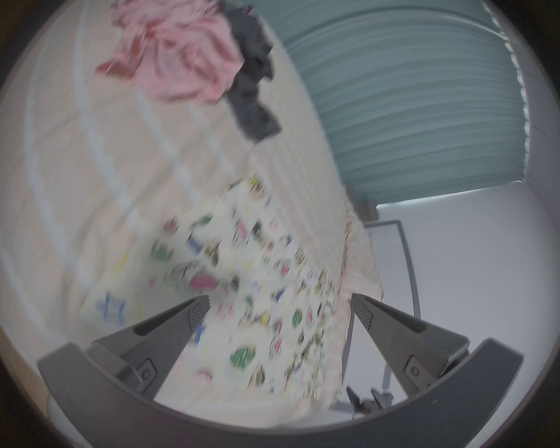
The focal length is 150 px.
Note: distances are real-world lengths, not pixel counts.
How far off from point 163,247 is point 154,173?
0.284ft

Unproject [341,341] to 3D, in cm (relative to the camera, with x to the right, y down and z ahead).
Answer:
(34.8, 65.5, 67.5)

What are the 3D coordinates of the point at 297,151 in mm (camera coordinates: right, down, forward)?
(64, -247, 484)

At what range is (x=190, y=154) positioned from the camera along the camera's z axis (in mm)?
176

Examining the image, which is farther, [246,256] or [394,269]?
[394,269]

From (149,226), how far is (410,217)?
1.783 meters

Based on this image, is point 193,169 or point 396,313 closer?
point 396,313

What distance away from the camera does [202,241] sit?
171 millimetres

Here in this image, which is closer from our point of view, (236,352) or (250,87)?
(236,352)

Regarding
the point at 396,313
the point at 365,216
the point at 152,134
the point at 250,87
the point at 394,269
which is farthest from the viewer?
the point at 365,216

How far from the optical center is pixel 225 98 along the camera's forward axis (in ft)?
0.772

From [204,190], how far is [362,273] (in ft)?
2.899

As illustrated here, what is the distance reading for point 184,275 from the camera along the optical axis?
0.135m

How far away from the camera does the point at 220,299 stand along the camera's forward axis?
0.537ft

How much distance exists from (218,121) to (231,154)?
65 mm

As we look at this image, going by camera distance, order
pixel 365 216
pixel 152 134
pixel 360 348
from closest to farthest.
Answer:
pixel 152 134, pixel 360 348, pixel 365 216

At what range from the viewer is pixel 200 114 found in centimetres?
19.2

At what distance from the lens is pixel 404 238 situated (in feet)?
3.523

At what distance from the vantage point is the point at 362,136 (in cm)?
112.6

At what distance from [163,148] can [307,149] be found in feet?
1.773

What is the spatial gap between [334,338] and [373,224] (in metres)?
1.152

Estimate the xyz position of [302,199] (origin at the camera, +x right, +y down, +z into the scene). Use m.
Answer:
(0.071, -0.075, 0.453)

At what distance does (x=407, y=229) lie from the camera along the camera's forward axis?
1.122 metres
